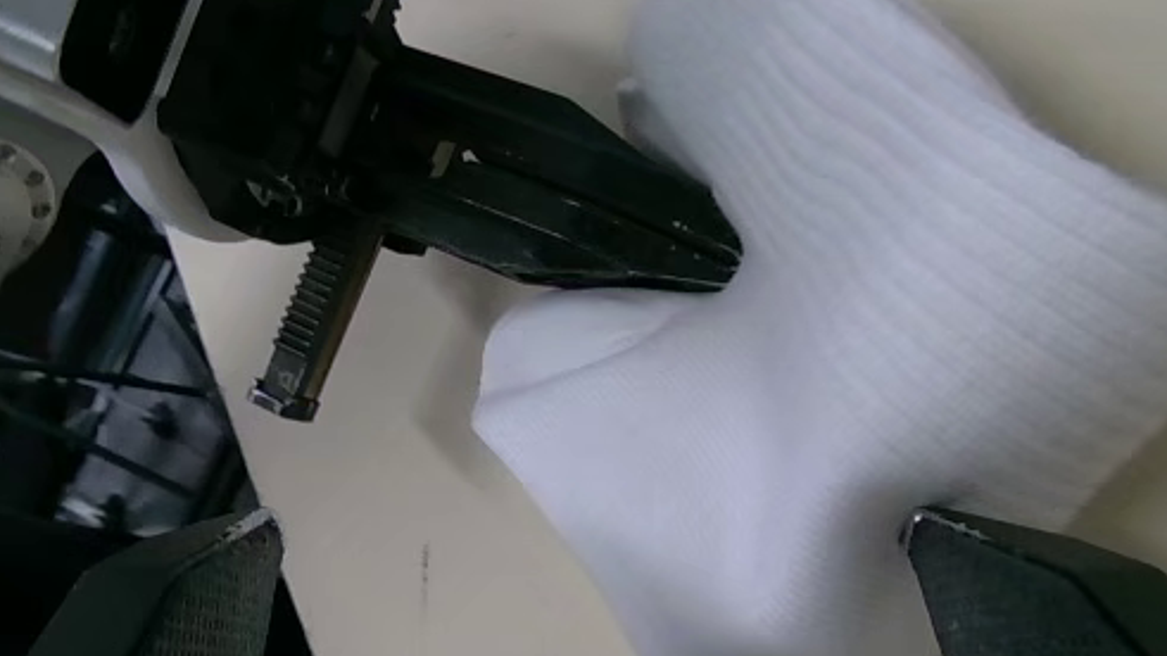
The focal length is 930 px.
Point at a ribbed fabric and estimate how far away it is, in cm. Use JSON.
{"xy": [963, 319], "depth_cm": 9.4}
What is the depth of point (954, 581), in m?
0.090
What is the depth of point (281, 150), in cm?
15.9
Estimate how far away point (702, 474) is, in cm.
12.4
